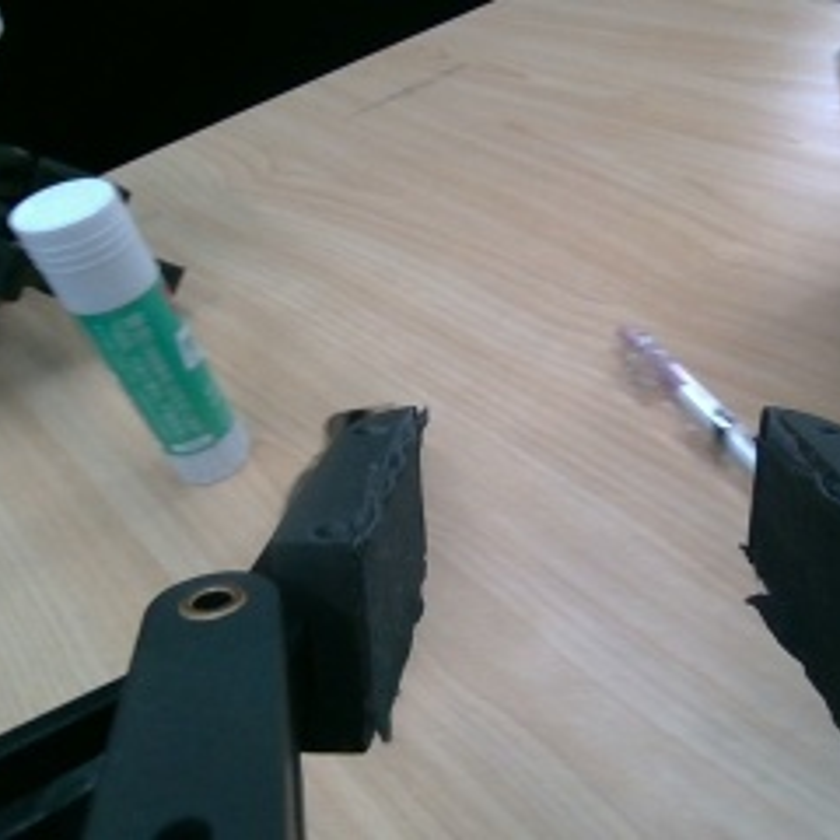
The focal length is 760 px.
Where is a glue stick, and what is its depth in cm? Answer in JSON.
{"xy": [71, 222], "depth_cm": 18.2}
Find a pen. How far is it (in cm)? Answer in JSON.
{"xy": [656, 362], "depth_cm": 25.1}
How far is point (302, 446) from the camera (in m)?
0.254
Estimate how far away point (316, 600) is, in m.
0.071
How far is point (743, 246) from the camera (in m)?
0.306
